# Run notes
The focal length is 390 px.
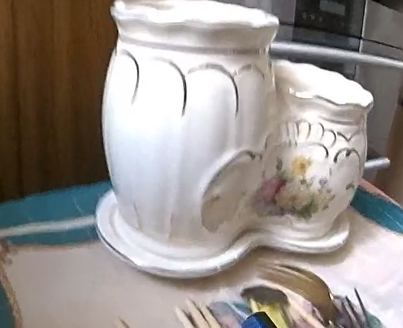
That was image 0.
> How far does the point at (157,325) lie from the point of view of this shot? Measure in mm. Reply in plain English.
195 mm from the camera.
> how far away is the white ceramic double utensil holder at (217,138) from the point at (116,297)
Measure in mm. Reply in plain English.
Estimated: 106 mm.
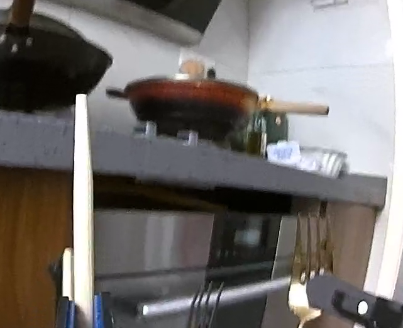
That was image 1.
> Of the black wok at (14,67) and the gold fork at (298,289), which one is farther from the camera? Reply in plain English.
The black wok is the farther one.
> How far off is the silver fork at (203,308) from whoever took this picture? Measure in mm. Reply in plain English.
I'd estimate 255 mm.
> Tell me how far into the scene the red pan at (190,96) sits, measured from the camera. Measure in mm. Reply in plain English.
It's roughly 813 mm from the lens.
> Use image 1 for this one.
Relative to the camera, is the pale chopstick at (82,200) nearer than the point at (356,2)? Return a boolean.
True
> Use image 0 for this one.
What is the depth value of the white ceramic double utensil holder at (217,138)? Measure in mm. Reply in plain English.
I'd estimate 178 mm.
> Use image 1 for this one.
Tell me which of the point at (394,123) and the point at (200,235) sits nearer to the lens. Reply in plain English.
The point at (200,235).
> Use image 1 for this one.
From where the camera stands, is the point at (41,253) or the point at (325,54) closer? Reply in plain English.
Should be the point at (41,253).
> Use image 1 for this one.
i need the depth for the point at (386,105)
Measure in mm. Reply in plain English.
Looks like 1164 mm.
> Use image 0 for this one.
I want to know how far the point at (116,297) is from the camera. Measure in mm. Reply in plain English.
The camera is 206 mm from the point at (116,297).
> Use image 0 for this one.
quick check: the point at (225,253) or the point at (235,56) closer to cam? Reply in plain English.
The point at (235,56) is nearer the lens.
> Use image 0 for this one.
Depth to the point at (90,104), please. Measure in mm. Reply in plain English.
It's 430 mm away.
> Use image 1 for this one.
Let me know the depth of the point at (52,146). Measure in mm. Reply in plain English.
Its depth is about 326 mm.
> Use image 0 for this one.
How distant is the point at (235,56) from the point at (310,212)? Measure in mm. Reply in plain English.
About 113 mm, straight-line.
